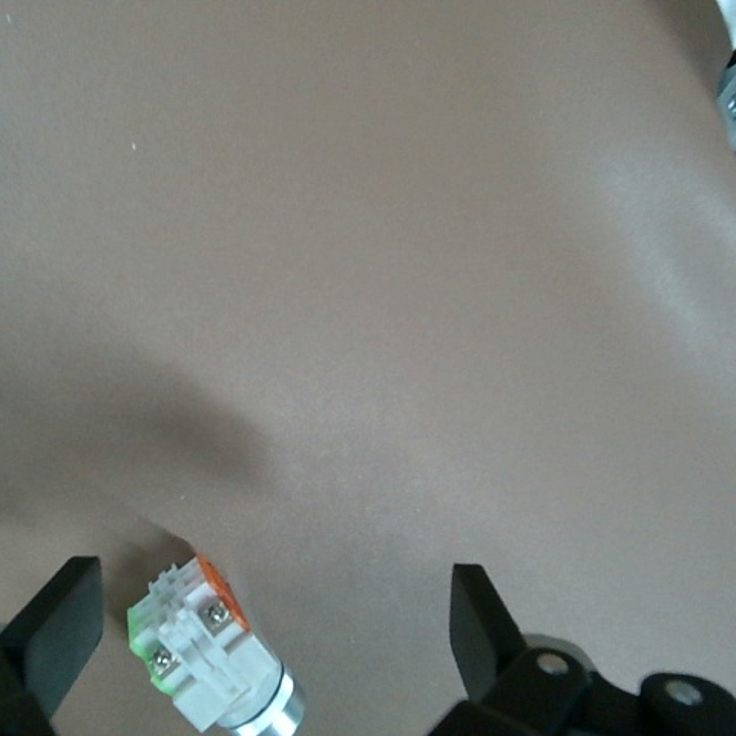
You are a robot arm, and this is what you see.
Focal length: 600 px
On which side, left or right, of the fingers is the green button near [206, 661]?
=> left
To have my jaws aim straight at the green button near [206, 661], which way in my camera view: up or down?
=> down
